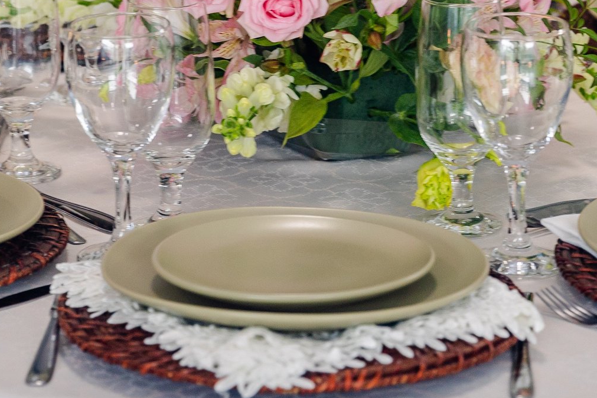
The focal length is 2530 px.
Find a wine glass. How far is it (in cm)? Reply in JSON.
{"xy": [516, 111], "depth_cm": 186.8}
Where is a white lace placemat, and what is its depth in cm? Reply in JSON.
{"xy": [296, 349], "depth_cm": 171.9}
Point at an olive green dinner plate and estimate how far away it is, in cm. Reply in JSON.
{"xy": [387, 307], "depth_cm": 178.0}
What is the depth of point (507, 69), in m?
1.860
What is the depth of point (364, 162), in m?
2.186
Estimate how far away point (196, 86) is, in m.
1.917
